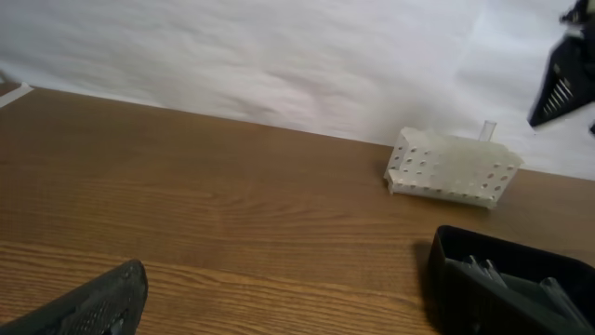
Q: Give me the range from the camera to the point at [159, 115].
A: Approximately 23.4 in.
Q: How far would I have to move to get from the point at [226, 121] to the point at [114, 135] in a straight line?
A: Somewhere around 8.1 in.
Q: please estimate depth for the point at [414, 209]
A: Roughly 17.8 in.
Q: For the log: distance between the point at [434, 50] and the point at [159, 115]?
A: That's roughly 21.2 in.
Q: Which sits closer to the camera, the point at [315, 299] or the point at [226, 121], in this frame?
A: the point at [315, 299]
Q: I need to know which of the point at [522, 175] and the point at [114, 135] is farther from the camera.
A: The point at [522, 175], by depth.
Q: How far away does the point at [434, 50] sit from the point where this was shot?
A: Roughly 21.7 in.
